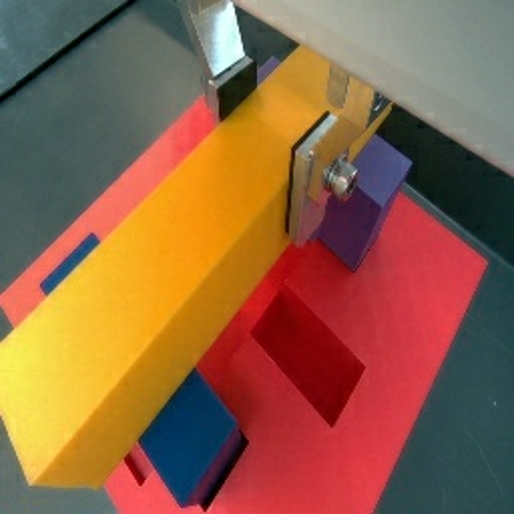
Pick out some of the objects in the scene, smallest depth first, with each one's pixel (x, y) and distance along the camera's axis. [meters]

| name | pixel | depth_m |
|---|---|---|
| blue block | [193, 438] | 0.120 |
| blue block | [91, 241] | 0.151 |
| purple block | [350, 229] | 0.183 |
| red board | [400, 314] | 0.193 |
| purple block | [266, 69] | 0.194 |

